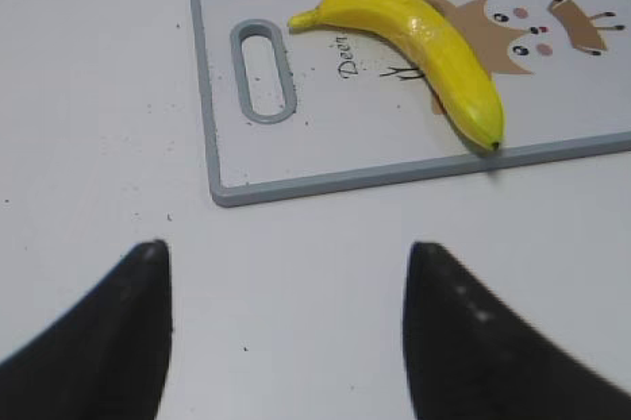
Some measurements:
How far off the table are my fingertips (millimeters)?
246

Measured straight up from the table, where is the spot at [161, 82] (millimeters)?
0

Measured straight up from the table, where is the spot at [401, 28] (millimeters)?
32

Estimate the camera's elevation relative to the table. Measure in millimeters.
356

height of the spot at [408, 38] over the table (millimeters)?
28

